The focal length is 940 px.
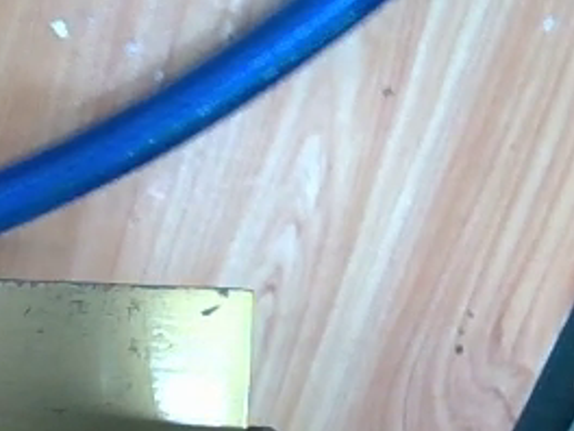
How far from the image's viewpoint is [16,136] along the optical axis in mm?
180

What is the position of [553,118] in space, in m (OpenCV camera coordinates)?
(0.056, -0.020, 0.227)

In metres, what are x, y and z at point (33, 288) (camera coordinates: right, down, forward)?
(-0.036, 0.010, 0.133)

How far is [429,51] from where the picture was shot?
0.686 ft

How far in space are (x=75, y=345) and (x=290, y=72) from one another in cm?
7.9

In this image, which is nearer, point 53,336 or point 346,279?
point 53,336

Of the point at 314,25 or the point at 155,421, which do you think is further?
the point at 314,25

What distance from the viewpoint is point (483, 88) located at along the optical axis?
0.713 ft

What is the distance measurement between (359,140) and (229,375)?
8.5 cm

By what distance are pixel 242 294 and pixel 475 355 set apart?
11.9 centimetres

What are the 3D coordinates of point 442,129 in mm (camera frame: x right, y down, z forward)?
(32, -18, 217)

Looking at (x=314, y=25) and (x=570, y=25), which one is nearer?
(x=314, y=25)

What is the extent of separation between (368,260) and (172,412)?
3.79 inches

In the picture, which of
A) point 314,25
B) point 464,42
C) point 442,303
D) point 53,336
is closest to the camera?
point 53,336

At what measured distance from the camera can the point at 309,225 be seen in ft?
0.701

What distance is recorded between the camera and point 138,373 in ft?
0.440

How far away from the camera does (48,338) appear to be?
132mm

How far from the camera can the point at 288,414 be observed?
0.760ft

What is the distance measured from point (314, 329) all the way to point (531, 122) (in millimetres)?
65

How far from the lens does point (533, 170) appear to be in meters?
0.231

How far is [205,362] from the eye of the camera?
13.7 cm

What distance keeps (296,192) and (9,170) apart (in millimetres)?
63

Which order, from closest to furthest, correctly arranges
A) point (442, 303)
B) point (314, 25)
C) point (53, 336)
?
point (53, 336)
point (314, 25)
point (442, 303)
